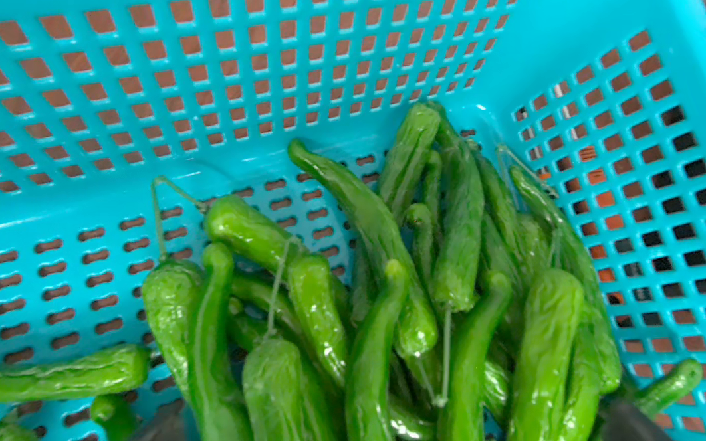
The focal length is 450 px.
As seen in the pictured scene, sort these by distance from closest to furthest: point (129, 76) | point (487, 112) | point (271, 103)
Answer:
point (129, 76)
point (271, 103)
point (487, 112)

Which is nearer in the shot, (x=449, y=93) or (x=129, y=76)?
(x=129, y=76)

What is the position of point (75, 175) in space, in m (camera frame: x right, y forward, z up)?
(-0.109, 0.191, 0.018)

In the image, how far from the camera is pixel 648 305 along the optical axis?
191 millimetres

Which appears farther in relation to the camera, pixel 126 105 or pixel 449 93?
pixel 449 93

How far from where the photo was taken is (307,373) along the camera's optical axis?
0.179 meters

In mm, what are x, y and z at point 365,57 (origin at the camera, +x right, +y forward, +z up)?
(6, 182, 65)

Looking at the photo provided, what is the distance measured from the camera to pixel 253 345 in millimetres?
192

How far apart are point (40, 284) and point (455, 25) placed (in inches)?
7.68

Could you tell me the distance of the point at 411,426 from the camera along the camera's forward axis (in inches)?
7.09

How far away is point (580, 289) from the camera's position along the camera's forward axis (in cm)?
18.3

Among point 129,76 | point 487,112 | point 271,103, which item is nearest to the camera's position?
point 129,76

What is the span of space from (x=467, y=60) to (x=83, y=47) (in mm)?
155

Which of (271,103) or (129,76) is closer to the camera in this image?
(129,76)

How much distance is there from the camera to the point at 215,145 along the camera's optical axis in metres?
0.202

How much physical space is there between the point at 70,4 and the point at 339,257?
0.138 meters

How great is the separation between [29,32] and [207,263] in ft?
0.300

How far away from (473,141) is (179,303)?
16.0 cm

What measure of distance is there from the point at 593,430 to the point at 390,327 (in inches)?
3.70

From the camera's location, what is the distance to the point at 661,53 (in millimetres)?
158

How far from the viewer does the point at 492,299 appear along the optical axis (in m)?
0.189

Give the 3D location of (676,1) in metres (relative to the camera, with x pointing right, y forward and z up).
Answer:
(0.124, 0.150, 0.078)

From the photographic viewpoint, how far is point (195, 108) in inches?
6.98
